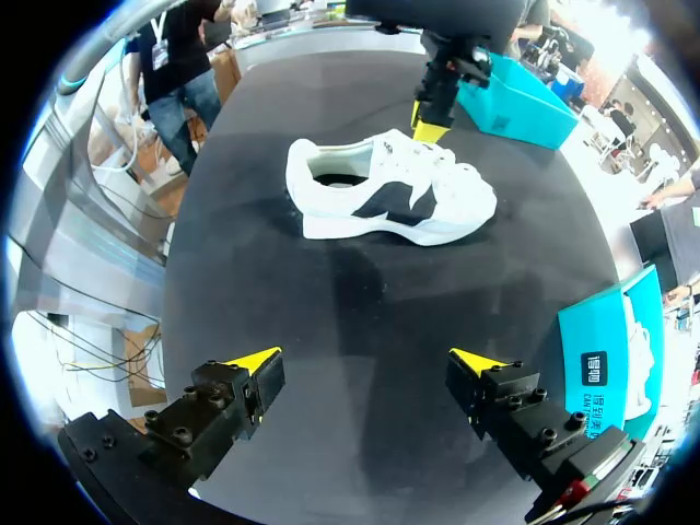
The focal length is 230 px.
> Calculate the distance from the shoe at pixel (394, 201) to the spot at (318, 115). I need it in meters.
0.324 meters
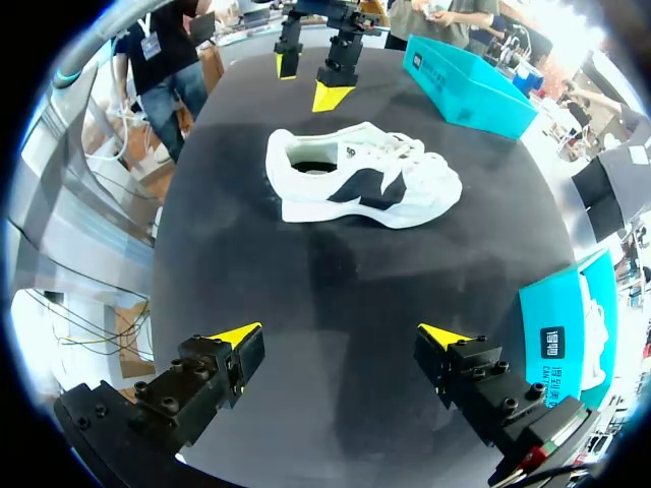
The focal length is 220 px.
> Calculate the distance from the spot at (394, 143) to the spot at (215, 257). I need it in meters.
0.299 meters
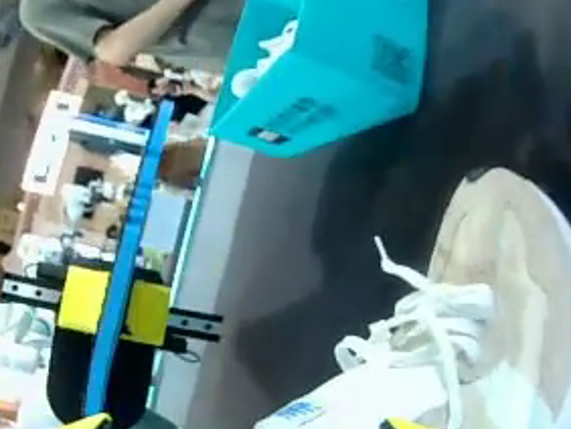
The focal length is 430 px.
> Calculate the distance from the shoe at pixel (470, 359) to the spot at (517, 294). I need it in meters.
0.044 meters
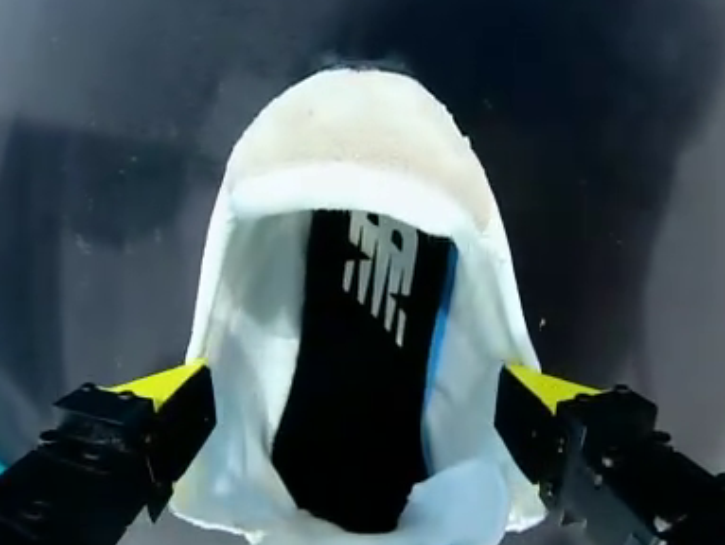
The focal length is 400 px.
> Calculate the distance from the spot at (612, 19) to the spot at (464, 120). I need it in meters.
0.110 meters
